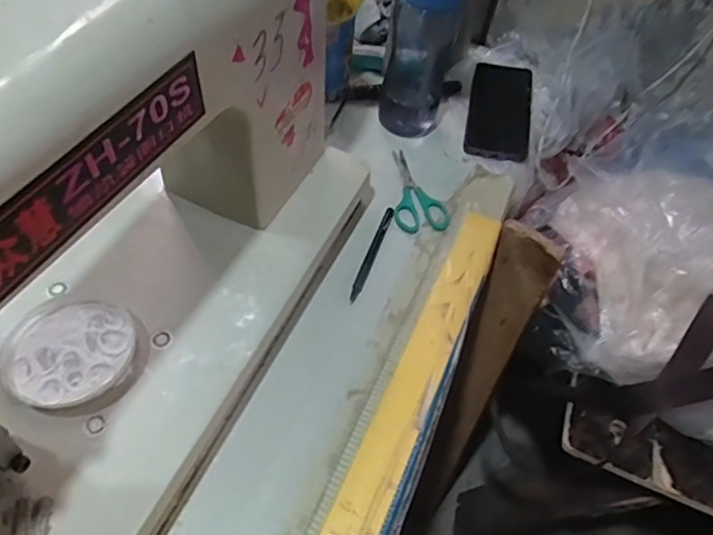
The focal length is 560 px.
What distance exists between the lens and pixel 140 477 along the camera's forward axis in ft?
1.264

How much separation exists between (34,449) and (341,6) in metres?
0.527

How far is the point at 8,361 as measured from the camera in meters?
0.423

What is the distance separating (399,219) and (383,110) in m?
0.170

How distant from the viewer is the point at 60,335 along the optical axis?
0.436 m

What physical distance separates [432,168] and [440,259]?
0.430ft

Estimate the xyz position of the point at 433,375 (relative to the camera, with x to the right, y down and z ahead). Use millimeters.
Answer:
(68, 96, 496)

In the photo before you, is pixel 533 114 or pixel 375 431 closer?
pixel 375 431

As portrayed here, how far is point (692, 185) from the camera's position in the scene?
2.138ft

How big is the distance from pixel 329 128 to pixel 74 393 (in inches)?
16.17

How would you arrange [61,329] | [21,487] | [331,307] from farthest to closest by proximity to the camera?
[331,307] → [61,329] → [21,487]

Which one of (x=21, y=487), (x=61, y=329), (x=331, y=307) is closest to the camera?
(x=21, y=487)

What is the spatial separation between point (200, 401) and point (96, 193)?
0.612 ft

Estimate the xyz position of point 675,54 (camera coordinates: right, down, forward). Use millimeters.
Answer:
(416, -278, 707)

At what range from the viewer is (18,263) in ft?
0.859

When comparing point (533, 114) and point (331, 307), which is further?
point (533, 114)

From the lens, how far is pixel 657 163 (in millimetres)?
707

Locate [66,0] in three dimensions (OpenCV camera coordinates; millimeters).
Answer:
(-150, -138, 289)

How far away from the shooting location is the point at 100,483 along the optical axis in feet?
1.249

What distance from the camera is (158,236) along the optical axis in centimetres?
49.8

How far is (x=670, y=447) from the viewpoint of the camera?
642 mm

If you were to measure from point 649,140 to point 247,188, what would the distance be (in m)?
0.537

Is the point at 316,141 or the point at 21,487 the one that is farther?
the point at 316,141
